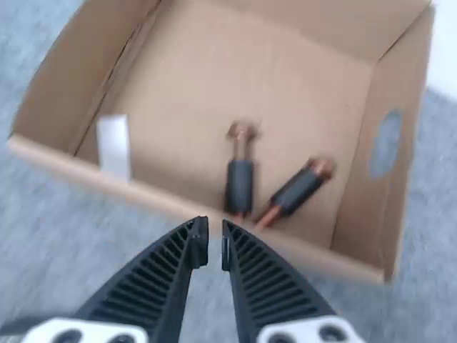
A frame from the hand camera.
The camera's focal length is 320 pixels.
I'm trying to figure out if the cardboard box or the dark grey cylindrical metal sleeve at (240, 171) is closer to the camera. Which?
dark grey cylindrical metal sleeve
How much distance lies between the cardboard box at (318, 71) and the dark grey cylindrical metal sleeve at (240, 171), point to point in meters?
0.114
I'm about to grab the dark grey cylindrical metal sleeve at (240, 171). How wide is it in meters?
0.018
Can u tell how long the dark grey cylindrical metal sleeve at (240, 171) is
Give it in meters.
0.034
